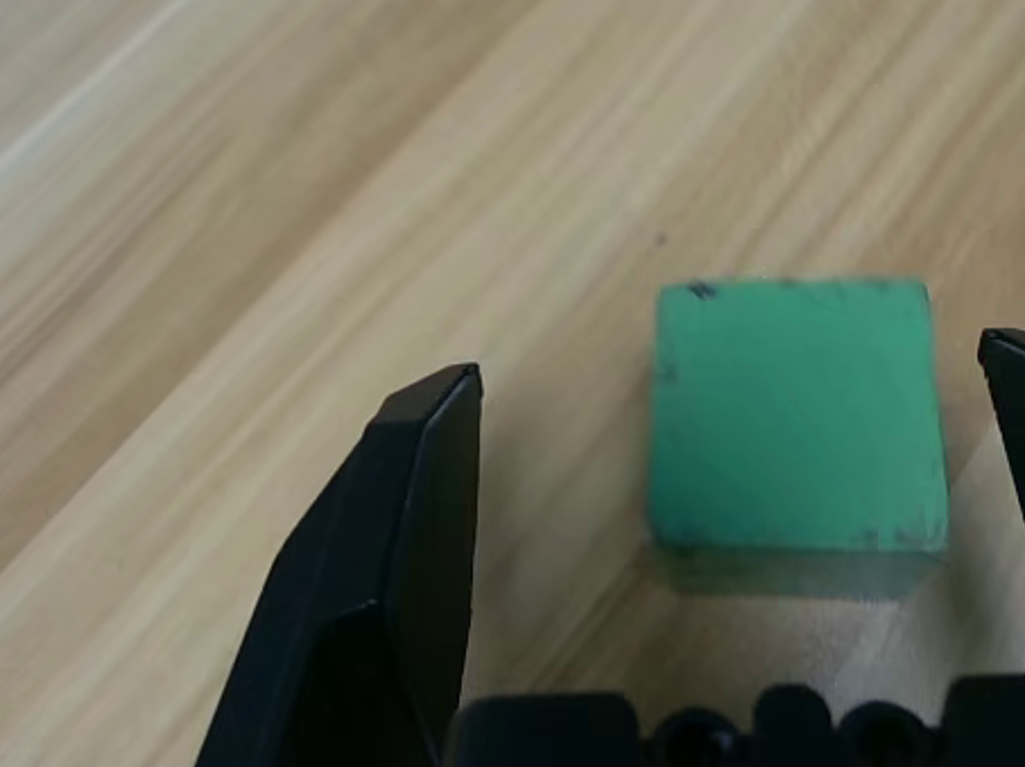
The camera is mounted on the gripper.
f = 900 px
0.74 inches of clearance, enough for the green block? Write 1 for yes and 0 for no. 0
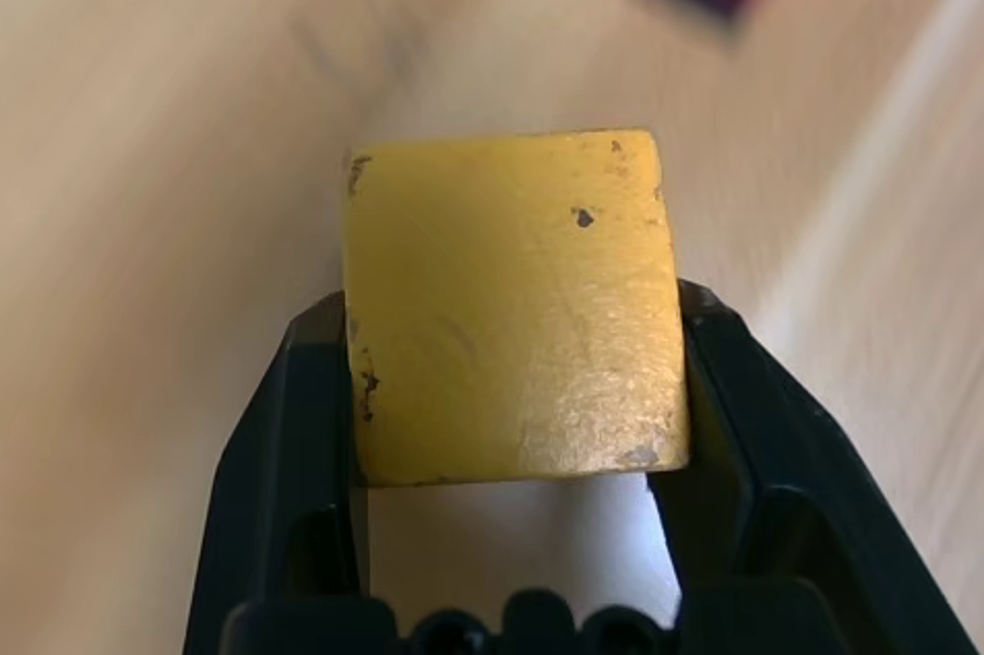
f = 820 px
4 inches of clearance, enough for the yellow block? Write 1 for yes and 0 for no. 1
